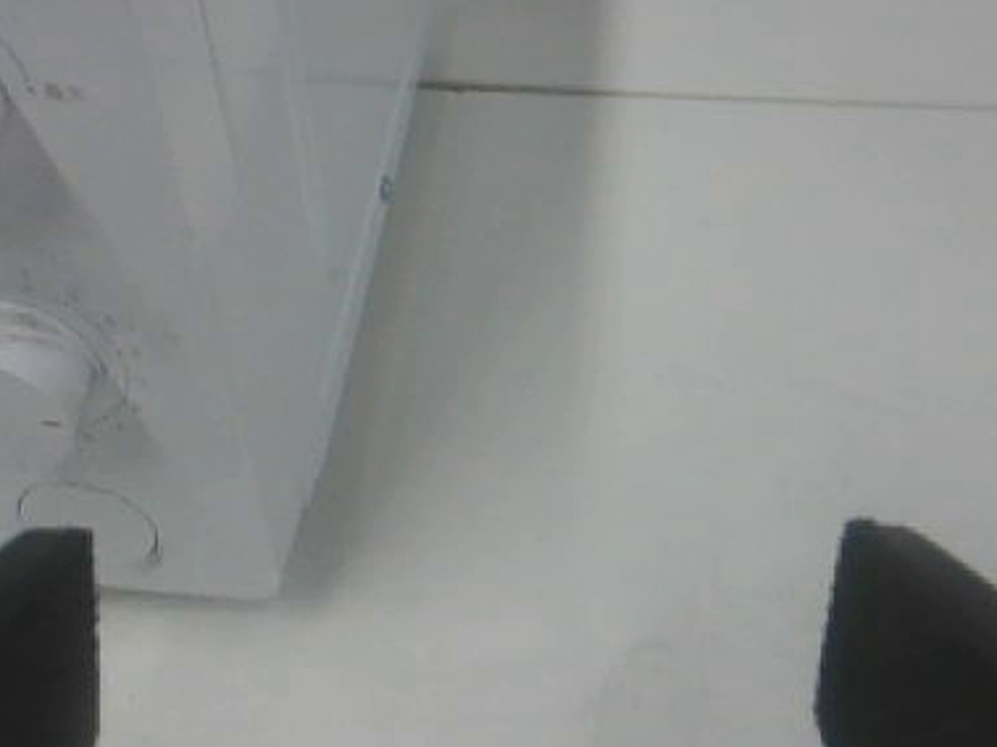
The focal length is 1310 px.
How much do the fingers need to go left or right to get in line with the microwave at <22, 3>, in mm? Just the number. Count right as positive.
-72
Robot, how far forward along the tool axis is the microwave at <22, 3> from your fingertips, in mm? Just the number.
128
